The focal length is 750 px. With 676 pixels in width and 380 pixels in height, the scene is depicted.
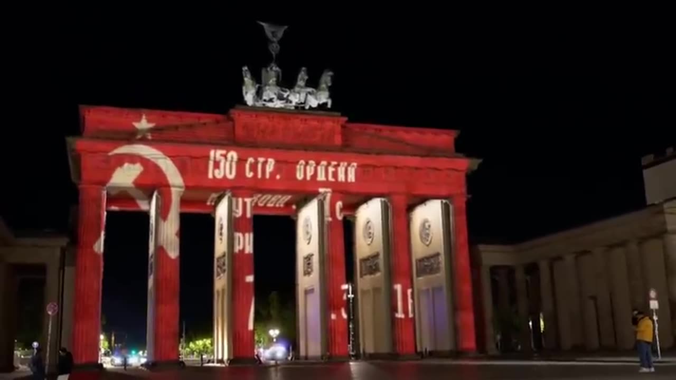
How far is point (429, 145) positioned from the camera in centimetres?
4909

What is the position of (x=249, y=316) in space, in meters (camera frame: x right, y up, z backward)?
(-5.10, -7.27, -42.69)

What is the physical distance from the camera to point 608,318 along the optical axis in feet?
153

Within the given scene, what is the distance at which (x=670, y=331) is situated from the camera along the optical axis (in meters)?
41.0

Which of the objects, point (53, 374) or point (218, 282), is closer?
point (53, 374)

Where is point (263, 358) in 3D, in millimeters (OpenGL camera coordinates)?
(-5212, -11732, -52000)

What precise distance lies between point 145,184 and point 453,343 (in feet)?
68.8

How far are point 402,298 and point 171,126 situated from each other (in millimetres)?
17173

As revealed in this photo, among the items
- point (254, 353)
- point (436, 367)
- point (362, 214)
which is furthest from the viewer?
point (362, 214)

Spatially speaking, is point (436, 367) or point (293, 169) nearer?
point (436, 367)

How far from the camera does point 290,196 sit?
47250 millimetres

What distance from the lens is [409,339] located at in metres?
45.1

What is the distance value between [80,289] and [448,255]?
72.4 feet

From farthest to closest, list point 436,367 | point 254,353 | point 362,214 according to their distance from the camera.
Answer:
point 362,214
point 254,353
point 436,367

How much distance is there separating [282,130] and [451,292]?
14.7 meters

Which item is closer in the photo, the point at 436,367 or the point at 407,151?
the point at 436,367

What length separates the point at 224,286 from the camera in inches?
1766

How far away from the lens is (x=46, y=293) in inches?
1715

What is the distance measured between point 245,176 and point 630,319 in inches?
952

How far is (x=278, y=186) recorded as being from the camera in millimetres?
44625

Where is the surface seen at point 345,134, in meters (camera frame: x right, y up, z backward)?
(0.48, 3.51, -47.00)

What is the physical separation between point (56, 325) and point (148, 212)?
11.3 metres

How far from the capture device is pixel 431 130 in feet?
161
